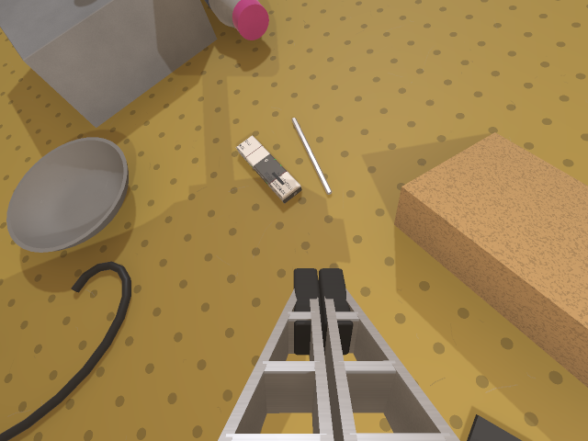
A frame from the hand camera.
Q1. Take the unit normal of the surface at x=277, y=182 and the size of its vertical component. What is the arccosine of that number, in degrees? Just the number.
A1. 0

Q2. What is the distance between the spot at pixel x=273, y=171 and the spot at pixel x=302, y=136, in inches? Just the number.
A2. 1.5

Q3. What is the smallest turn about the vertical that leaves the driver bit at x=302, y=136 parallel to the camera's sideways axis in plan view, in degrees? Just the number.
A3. 70

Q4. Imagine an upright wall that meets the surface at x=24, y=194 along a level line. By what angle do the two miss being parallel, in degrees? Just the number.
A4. 29

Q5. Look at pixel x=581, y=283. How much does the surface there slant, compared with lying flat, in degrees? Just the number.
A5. 26

